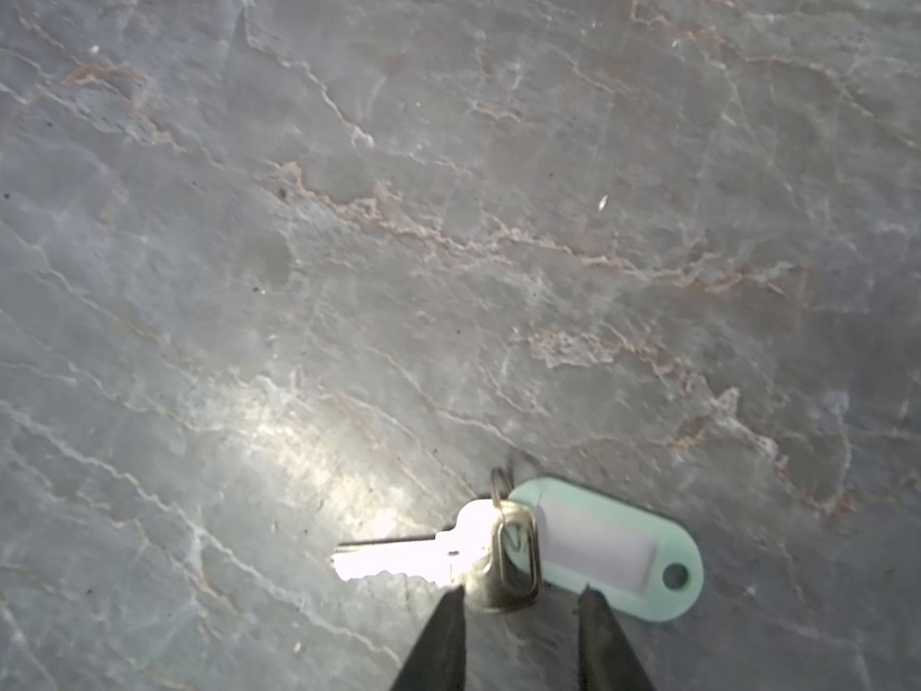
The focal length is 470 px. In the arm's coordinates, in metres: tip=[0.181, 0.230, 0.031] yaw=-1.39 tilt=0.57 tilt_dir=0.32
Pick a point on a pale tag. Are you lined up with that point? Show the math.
Pale tag: at (597, 550)
Going straight down, the gripper lands at: (521, 581)
Gap right in the picture ≈ 0.018 m
Gap up in the picture ≈ 0.007 m
Picture right, in the arm's axes = (cos(yaw), sin(yaw)) = (cos(-1.39), sin(-1.39)) = (0.180, -0.984)
Picture up, in the arm's axes = (-sin(yaw), cos(yaw)) = (0.984, 0.180)
Move = gap right · picture right + gap up · picture up = 0.018 · (0.180, -0.984) + 0.007 · (0.984, 0.180) = (0.010, -0.016) m
Target = tip + move = (0.181, 0.230) + (0.010, -0.016) = (0.191, 0.214) m
Distance to move = √(0.010² + (-0.016)²) = 0.019 m
Lined up (within 0.02 m)? 0.019 < 0.02, so yes
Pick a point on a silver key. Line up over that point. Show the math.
Silver key: at (394, 560)
Going straight down, the gripper lands at: (521, 581)
Gap right in the picture ≈ -0.032 m
Gap up in the picture ≈ 0.003 m
Picture right, in the arm's axes = (cos(yaw), sin(yaw)) = (cos(-1.39), sin(-1.39)) = (0.180, -0.984)
Picture up, in the arm's axes = (-sin(yaw), cos(yaw)) = (0.984, 0.180)
Move = gap right · picture right + gap up · picture up = -0.032 · (0.180, -0.984) + 0.003 · (0.984, 0.180) = (-0.003, 0.032) m
Target = tip + move = (0.181, 0.230) + (-0.003, 0.032) = (0.178, 0.262) m
Distance to move = √((-0.003)² + 0.032²) = 0.032 m
Lined up to begin with (within 0.02 m)? 0.032 ≥ 0.02, so no
